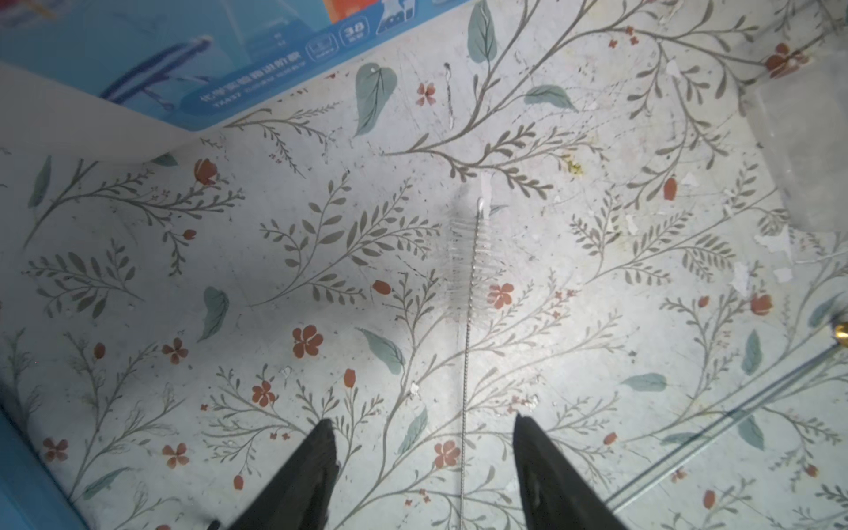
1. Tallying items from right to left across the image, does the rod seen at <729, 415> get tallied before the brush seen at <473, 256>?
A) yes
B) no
A
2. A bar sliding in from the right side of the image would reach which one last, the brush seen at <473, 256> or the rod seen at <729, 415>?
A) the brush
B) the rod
A
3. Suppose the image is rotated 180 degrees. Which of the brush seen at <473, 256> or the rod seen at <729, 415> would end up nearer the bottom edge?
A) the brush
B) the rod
A
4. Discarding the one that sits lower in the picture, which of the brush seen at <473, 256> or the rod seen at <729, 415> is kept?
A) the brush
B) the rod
A
